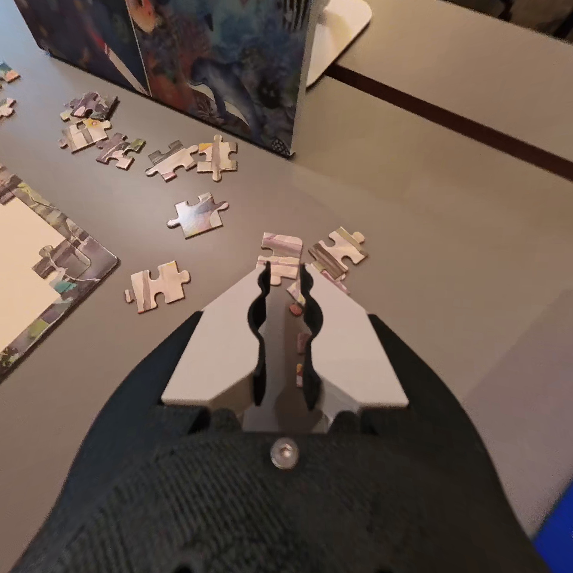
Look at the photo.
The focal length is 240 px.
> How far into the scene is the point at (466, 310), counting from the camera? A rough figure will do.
0.17 m
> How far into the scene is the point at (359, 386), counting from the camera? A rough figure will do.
0.07 m
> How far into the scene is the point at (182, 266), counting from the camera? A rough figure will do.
0.18 m
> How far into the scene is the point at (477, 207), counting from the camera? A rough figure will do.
0.19 m
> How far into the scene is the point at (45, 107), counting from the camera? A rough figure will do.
0.23 m
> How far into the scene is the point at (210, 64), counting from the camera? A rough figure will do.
0.18 m
